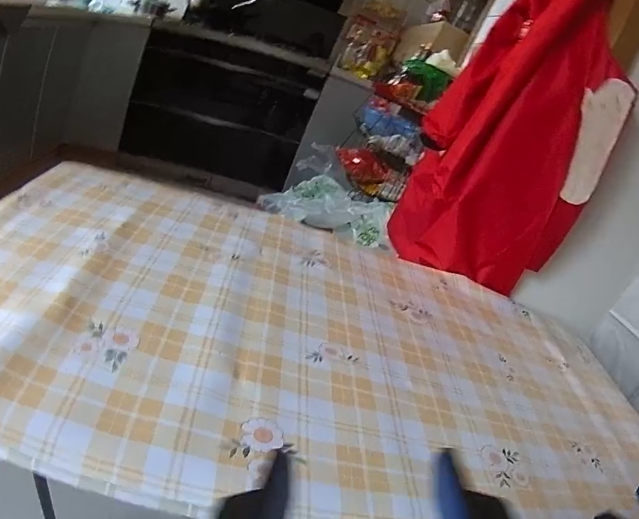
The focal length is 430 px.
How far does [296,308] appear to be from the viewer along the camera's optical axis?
0.56 metres

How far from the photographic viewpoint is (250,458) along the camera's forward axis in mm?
329

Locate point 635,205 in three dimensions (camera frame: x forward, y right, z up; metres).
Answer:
(0.806, 0.715, 0.164)

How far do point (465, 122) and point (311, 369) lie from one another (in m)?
0.66

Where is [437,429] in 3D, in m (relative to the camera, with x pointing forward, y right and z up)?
(0.444, 0.132, -0.187)

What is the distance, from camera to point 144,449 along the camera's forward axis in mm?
298

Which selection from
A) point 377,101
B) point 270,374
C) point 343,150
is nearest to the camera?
point 270,374

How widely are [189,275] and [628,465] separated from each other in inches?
28.52

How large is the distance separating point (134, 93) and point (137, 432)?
2.07 meters

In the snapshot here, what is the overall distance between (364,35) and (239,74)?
0.67m

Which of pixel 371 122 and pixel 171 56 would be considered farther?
pixel 171 56

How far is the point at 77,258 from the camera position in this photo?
1.593 feet

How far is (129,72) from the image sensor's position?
1.88 m

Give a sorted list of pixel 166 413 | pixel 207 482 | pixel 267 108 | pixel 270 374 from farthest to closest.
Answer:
1. pixel 267 108
2. pixel 270 374
3. pixel 166 413
4. pixel 207 482

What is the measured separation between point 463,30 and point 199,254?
5.789ft

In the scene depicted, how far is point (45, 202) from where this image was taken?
1.906 feet

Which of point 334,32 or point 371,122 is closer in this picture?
point 371,122

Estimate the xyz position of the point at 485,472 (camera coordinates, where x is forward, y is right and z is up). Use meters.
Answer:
(0.401, 0.179, -0.226)

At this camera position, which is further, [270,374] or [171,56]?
[171,56]

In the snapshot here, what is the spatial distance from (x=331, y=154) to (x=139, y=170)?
999 millimetres

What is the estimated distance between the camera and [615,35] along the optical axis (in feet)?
2.09

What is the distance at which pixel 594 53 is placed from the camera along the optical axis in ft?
2.20

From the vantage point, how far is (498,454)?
0.44 m
